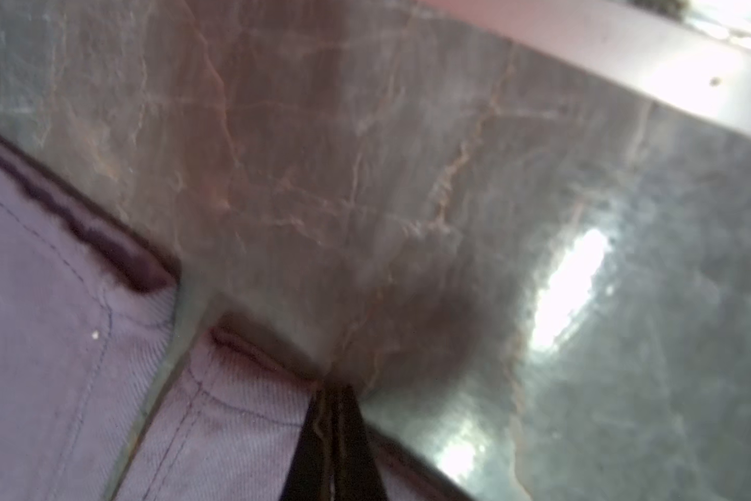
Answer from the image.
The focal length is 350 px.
The gap from the gripper tips to the stitched cloth at <0, 340> is around 12.7 cm.
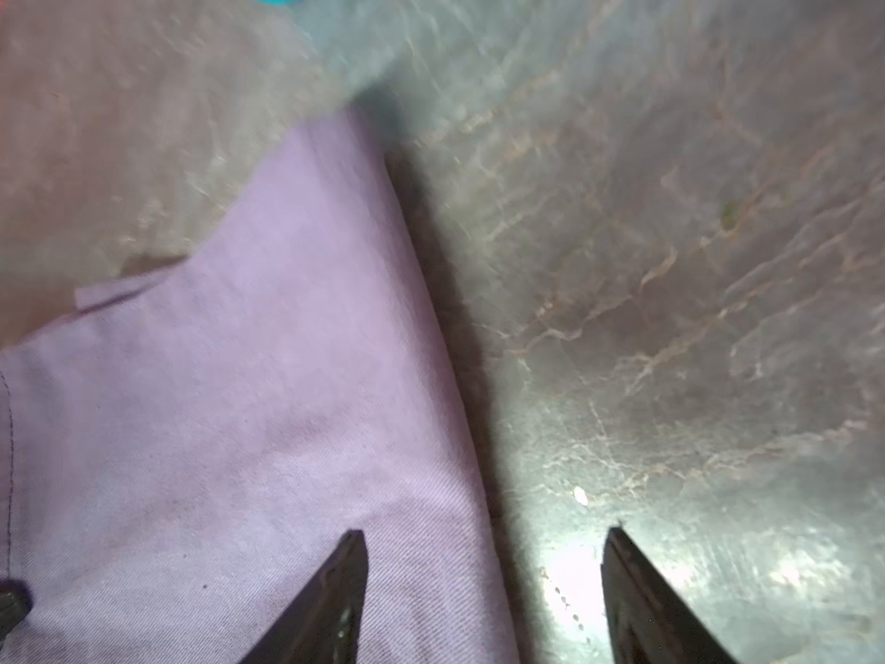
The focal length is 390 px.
The gap from the gripper tips to the cloth at <231, 417> is around 14.9 cm.
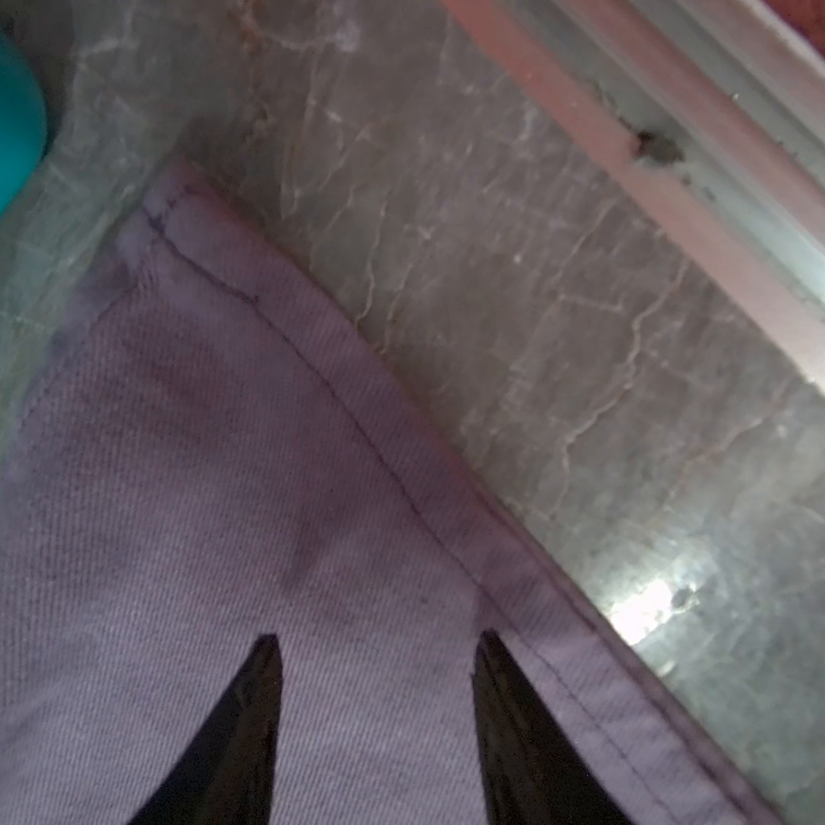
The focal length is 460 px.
The gap from the gripper tips to the cloth at <230, 493> is around 4.8 cm.
